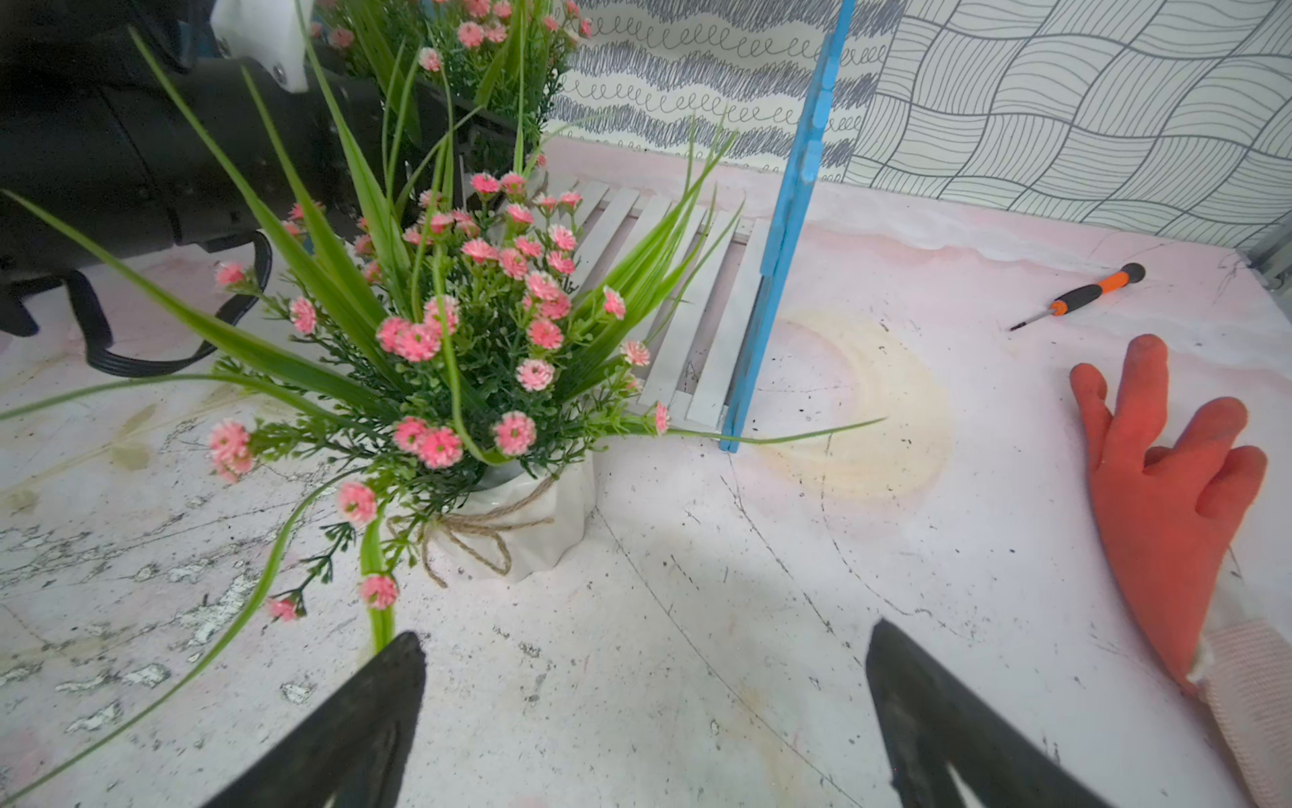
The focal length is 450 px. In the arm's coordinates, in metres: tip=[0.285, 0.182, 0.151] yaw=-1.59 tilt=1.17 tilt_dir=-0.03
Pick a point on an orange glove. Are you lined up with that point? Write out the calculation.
Orange glove: at (1173, 497)
Spot straight below the gripper: (636, 738)
Error right in the image ≈ 0.279 m
Error up in the image ≈ 0.094 m
Image right, in the arm's axes = (cos(yaw), sin(yaw)) = (cos(-1.59), sin(-1.59)) = (-0.019, -1.000)
Image up, in the arm's axes = (-sin(yaw), cos(yaw)) = (1.000, -0.019)
Move = error right × image right + error up × image up = 0.279 × (-0.019, -1.000) + 0.094 × (1.000, -0.019) = (0.089, -0.281) m
Goal = tip + move = (0.285, 0.182) + (0.089, -0.281) = (0.374, -0.099) m
Distance to move = √(0.089² + (-0.281)²) = 0.295 m
Lined up (within 0.02 m)? 0.295 ≥ 0.02, so no
